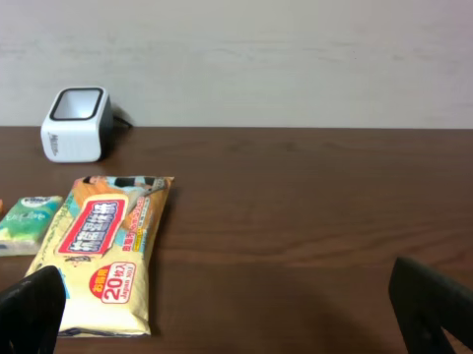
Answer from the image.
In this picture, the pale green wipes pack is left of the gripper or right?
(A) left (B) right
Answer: A
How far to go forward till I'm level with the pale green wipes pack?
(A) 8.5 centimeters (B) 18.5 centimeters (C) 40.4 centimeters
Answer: B
